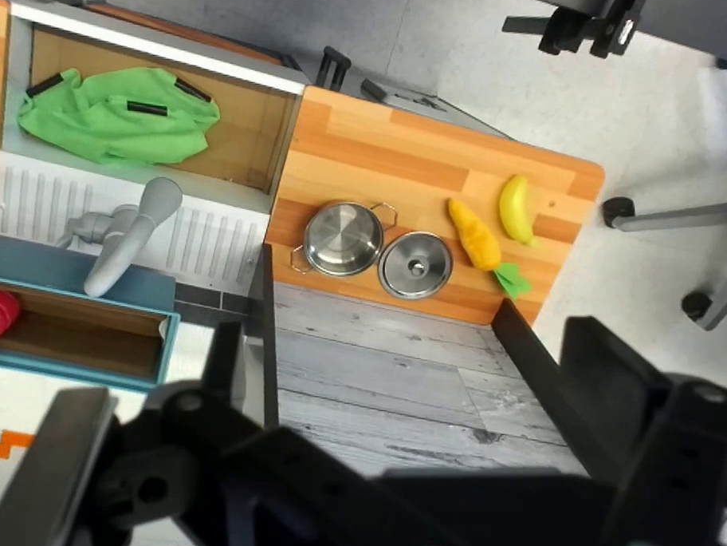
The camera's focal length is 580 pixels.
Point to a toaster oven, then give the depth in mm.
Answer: I'd need a view that shows the toaster oven, and this one doesn't.
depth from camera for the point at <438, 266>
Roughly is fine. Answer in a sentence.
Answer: The distance between the lens and the point at <438, 266> is 790mm.
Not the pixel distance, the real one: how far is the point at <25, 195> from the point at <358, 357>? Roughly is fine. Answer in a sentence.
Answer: The actual distance between the point at <25, 195> and the point at <358, 357> is close to 442mm.
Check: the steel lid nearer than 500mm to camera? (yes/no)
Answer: No.
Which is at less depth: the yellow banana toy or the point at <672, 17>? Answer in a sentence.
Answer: Looking at the yellow banana toy and the point at <672, 17>, what sits nearer the lens is the point at <672, 17>.
